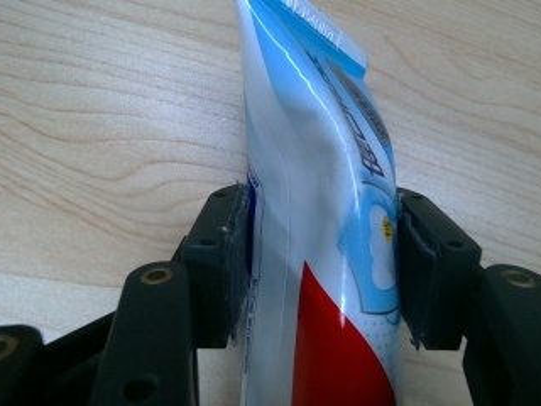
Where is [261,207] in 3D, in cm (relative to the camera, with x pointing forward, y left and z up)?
(8.1, 0.2, -0.1)

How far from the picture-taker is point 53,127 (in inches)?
4.65

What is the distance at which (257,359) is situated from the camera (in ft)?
0.245

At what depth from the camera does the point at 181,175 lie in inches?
4.58

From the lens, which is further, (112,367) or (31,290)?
(31,290)

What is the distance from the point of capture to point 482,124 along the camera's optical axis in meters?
0.123

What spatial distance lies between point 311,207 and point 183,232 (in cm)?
5.7

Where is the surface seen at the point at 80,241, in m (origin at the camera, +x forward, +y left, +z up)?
(0.112, 0.057, -0.011)

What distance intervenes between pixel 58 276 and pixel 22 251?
0.013 m

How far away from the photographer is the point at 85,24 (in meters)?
0.126

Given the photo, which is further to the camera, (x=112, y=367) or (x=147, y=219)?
(x=147, y=219)

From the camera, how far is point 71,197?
0.374 feet

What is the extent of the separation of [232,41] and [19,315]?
107 mm

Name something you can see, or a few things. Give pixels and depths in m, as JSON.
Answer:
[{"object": "glossy tube", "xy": [325, 210], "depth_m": 0.065}]

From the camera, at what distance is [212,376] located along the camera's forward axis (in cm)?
10.0

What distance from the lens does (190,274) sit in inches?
2.86

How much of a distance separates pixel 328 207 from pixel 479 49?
10.7cm

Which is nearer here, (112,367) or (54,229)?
(112,367)
